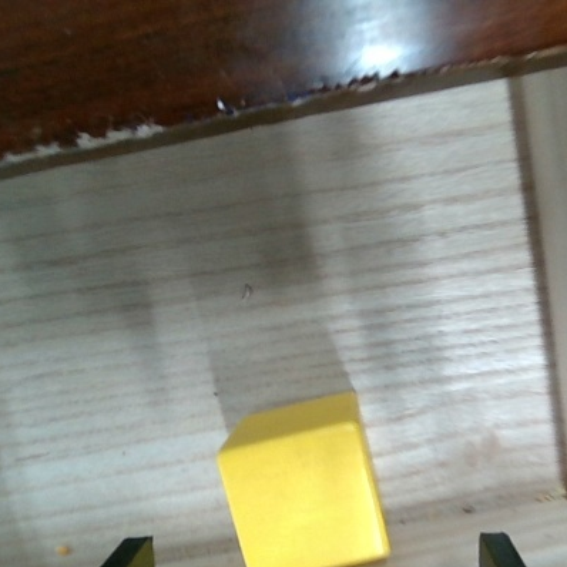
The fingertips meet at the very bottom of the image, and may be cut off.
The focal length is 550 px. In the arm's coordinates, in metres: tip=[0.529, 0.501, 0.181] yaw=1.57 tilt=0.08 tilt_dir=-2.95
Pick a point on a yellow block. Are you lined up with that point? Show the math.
Yellow block: pixel (295, 466)
Spot straight below the gripper: (321, 520)
Error right in the picture ≈ -0.008 m
Error up in the picture ≈ 0.019 m
Picture right, in the arm's axes = (cos(yaw), sin(yaw)) = (cos(1.57), sin(1.57)) = (0.001, 1.000)
Picture up, in the arm's axes = (-sin(yaw), cos(yaw)) = (-1.000, 0.001)
Move = error right × picture right + error up × picture up = -0.008 × (0.001, 1.000) + 0.019 × (-1.000, 0.001) = (-0.019, -0.008) m
New position = tip + move = (0.529, 0.501) + (-0.019, -0.008) = (0.510, 0.493) m
Length of the move = √((-0.019)² + (-0.008)²) = 0.021 m
Lined up (within 0.02 m)? 0.021 ≥ 0.02, so no
